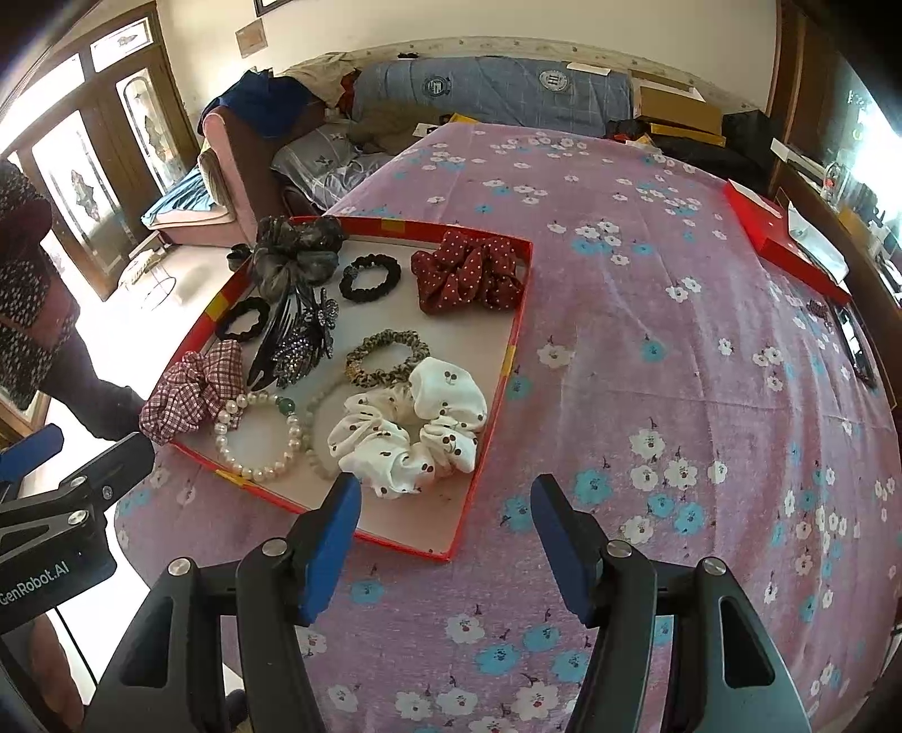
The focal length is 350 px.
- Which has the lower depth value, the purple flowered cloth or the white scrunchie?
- The white scrunchie, I think.
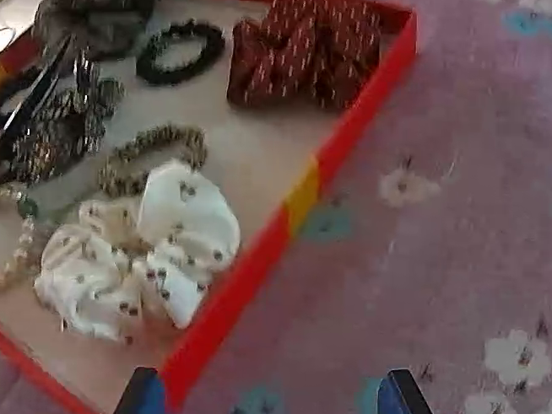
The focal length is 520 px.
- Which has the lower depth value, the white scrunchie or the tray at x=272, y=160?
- The white scrunchie, I think.
